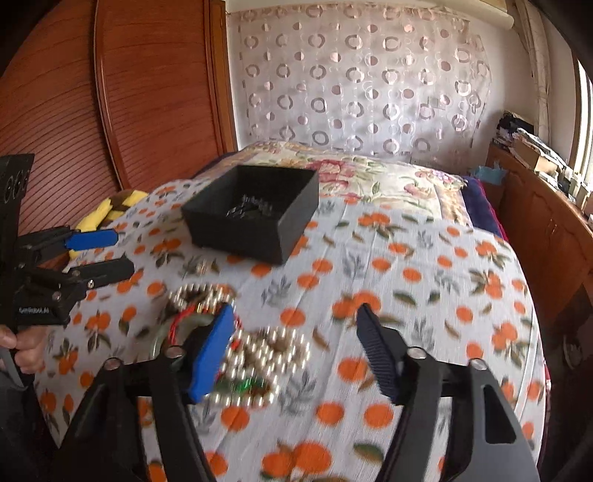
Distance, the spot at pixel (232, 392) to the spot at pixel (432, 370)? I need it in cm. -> 12.9 cm
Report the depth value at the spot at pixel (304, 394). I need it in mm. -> 139 mm
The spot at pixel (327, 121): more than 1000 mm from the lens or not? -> Yes
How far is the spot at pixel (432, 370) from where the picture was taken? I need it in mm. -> 60 mm
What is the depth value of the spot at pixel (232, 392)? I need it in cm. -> 13.2 cm
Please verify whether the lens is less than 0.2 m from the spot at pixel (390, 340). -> Yes
